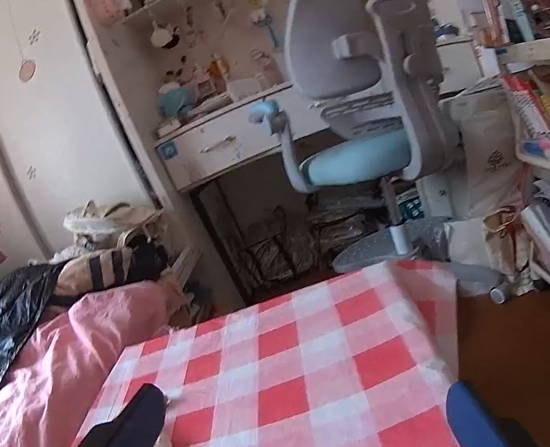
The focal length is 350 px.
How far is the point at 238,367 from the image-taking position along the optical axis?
1.353ft

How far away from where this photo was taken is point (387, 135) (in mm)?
705

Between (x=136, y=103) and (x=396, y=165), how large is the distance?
94.9 cm

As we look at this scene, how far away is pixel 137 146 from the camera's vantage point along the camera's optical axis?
112.3 cm

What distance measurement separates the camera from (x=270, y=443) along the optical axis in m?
0.28

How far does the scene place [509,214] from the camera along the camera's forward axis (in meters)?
0.80

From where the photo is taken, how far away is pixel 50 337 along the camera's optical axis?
24.96 inches

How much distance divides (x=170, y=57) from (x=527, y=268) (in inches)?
68.44

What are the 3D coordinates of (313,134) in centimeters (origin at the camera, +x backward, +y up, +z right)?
(-119.6, 31.4, 13.0)

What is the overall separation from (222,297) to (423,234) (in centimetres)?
80.2

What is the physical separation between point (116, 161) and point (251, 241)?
2.341 ft

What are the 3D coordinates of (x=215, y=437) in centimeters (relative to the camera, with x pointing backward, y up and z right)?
(-31.1, -21.7, -6.7)

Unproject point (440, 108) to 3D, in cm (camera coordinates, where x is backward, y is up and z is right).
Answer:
(-63.2, 24.7, 32.6)

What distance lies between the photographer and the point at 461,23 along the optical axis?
107.6cm

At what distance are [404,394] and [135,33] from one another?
1704 mm

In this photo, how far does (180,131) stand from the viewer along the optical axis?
119.2cm

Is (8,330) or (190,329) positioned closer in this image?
(190,329)

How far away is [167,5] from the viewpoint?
1.29 m

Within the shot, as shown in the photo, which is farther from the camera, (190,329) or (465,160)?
(465,160)

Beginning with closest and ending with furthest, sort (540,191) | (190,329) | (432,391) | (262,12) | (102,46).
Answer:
(432,391) → (190,329) → (540,191) → (102,46) → (262,12)

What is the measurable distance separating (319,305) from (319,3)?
586 mm

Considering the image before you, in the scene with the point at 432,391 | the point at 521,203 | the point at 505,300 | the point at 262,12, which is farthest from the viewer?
the point at 262,12

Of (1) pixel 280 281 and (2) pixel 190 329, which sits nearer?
(2) pixel 190 329
